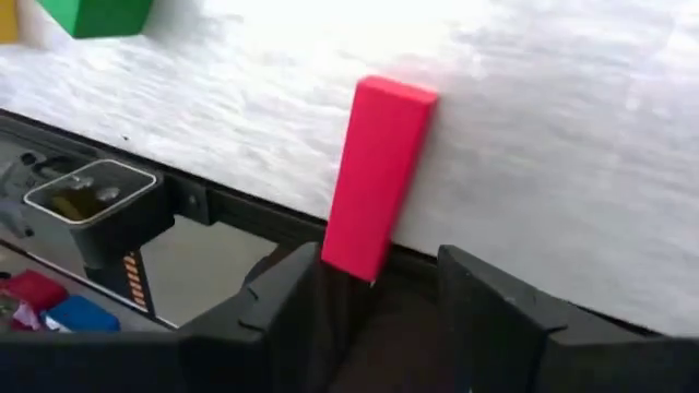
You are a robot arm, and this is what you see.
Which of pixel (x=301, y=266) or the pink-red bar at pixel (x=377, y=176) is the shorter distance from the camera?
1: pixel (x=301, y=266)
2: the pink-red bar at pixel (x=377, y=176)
1
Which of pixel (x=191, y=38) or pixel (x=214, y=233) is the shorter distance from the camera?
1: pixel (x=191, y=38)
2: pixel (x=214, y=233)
1
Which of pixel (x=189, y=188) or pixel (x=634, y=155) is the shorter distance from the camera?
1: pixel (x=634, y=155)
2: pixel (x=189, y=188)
1
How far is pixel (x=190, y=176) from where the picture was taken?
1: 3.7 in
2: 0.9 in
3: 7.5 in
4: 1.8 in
3
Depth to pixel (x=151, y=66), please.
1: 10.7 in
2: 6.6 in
2
